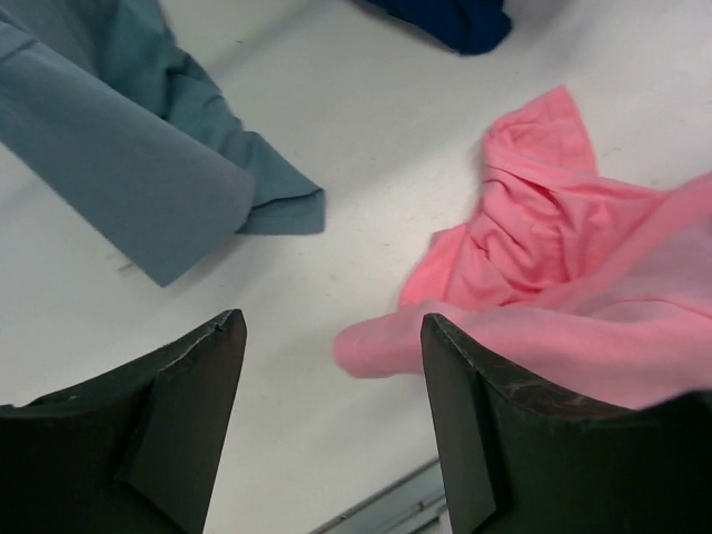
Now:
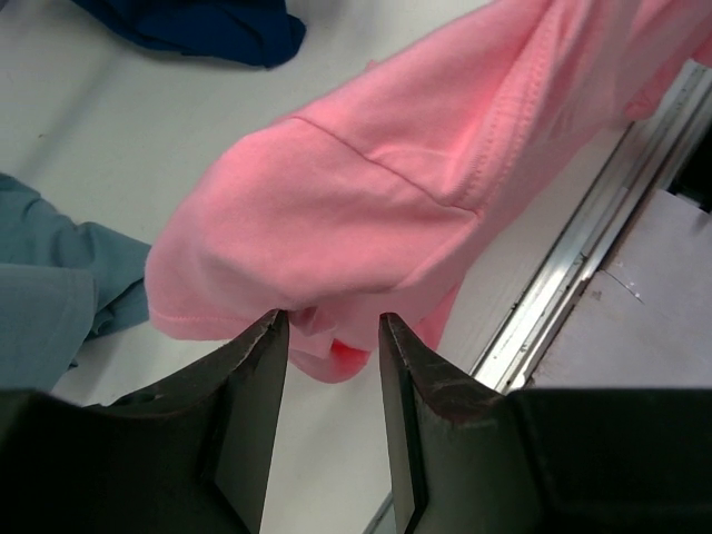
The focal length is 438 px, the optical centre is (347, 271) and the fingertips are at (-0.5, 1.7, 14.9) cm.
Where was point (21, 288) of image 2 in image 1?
[213, 172]
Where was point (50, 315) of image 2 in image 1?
[223, 202]
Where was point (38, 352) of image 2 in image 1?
[205, 228]
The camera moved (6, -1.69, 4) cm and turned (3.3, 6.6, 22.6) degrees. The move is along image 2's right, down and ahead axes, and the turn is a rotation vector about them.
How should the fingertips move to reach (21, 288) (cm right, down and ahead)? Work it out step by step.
In image 1: (213, 172)
Lens distortion: small
With the camera's turn undone = (213, 172) rotated by (-3.3, -6.6, -22.6) degrees = (134, 265)
Parallax in x = 134 - 21 = 113 px
Pixels from centre = 134 - 347 = -213 px
Depth = (focal length * move right - pixels from centre * move ahead) / parallax = (438 * 6 - (-213) * 4) / 113 = (2628 - (-852)) / 113 = 3480 / 113 = 30.8 cm
Right of the camera ≈ -23.3 cm
Down from the camera ≈ 1.2 cm
Offset = (right, down, depth) - fingertips = (-23.3, 1.2, 30.8) - (-0.5, 1.7, 14.9) = (-22.8, -0.5, 15.9) cm
Would the fingertips close on that exact spot? no
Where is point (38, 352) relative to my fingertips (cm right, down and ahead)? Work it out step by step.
In image 1: (205, 228)
Lens distortion: small
With the camera's turn undone = (205, 228) rotated by (-3.3, -6.6, -22.6) degrees = (147, 322)
Parallax in x = 147 - 38 = 109 px
Pixels from centre = 147 - 347 = -200 px
Depth = (focal length * move right - pixels from centre * move ahead) / parallax = (438 * 6 - (-200) * 4) / 109 = (2628 - (-800)) / 109 = 3428 / 109 = 31.4 cm
Right of the camera ≈ -22.5 cm
Down from the camera ≈ 5.9 cm
Offset = (right, down, depth) - fingertips = (-22.5, 5.9, 31.4) - (-0.5, 1.7, 14.9) = (-22.0, 4.2, 16.5) cm
Would the fingertips close on that exact spot? no
